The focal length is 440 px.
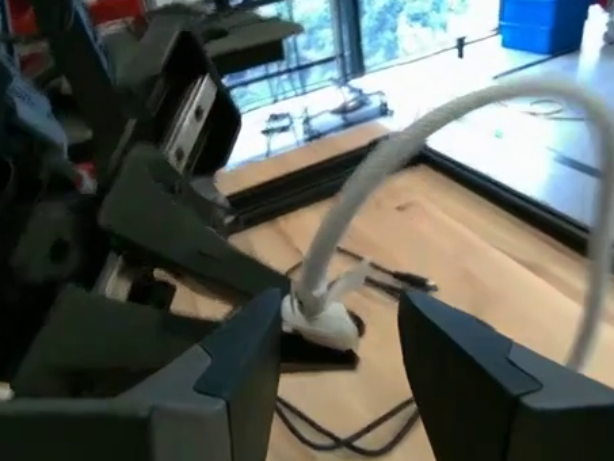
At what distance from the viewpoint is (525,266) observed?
1.413ft

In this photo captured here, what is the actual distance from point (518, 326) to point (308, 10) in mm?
3321

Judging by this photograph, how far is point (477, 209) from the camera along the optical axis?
52.0cm

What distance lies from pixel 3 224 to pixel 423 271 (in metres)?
0.389

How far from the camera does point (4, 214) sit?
12.3cm

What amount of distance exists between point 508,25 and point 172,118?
4.290 meters

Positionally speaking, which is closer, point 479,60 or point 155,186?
point 155,186

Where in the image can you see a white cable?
[443, 119]

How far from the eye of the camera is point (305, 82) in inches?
136.99

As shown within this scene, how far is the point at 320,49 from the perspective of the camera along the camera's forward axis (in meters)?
3.395

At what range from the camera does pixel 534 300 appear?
0.393m

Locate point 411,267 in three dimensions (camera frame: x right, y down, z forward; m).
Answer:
(0.108, 0.039, 0.457)

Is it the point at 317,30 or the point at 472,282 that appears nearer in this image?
the point at 472,282

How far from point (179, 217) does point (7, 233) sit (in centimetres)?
4.8

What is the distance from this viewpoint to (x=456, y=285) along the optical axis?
0.426 m

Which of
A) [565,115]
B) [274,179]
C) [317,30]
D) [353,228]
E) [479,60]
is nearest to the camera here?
[353,228]

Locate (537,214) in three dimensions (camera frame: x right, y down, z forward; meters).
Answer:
(0.247, -0.017, 0.471)

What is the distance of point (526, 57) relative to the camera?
3.542 meters
